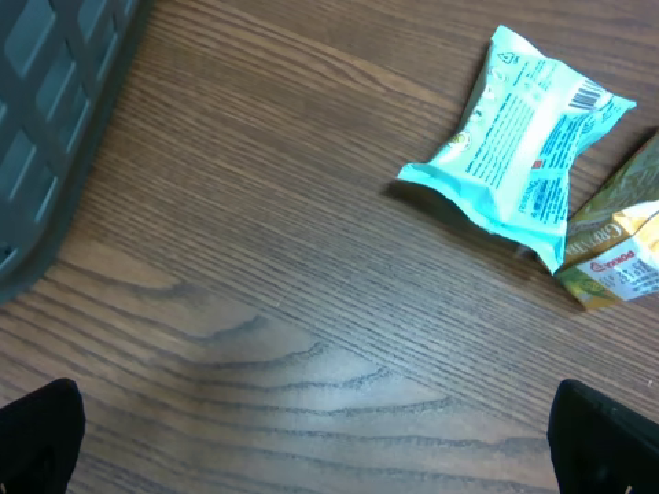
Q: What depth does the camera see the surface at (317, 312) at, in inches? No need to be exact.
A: I'd say 8 inches.
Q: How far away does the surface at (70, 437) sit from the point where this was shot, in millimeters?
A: Around 89 millimeters.
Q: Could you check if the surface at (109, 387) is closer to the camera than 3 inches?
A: no
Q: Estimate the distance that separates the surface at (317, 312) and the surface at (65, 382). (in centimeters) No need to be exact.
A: I'd say 13 centimeters.
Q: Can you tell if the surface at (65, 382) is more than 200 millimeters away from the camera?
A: no
